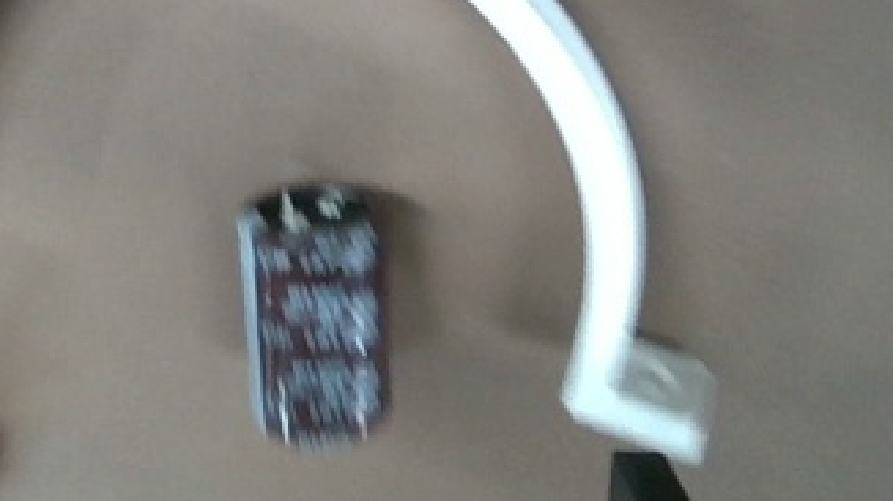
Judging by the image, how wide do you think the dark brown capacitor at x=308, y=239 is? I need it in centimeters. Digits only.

2.7

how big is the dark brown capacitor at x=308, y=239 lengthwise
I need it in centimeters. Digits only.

5.3

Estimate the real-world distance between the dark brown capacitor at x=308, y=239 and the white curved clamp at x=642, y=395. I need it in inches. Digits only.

2.8

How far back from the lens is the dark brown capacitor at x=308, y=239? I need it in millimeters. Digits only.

204

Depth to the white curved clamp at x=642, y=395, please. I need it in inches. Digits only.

7.9

